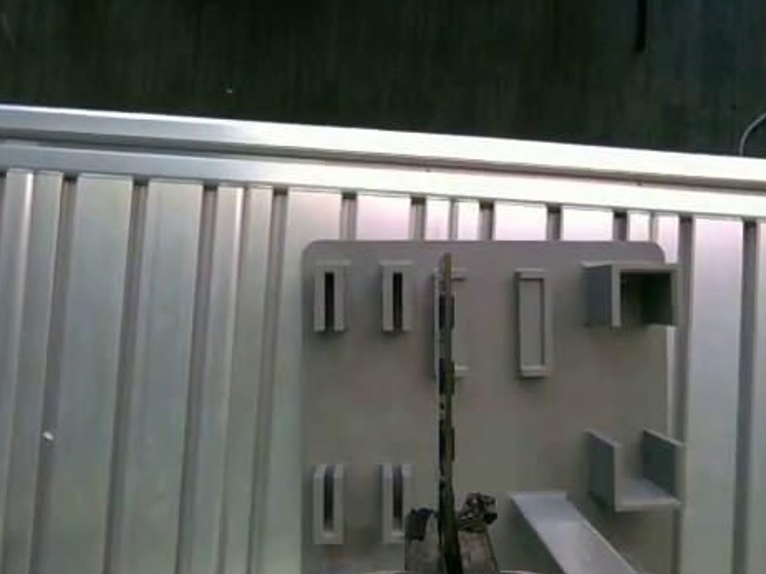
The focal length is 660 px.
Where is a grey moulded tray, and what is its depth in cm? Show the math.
Location: (561, 319)
Endpoints: (302, 414), (665, 414)
Span in the image = 665 - 302 = 363 px
Actual span ~ 20.5 cm
Depth = focal length * actual span / span in the image = 660 * 20.5 / 363 = 37.3 cm
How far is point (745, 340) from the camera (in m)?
0.38
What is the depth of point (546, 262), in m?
0.37
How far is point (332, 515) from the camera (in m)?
0.35
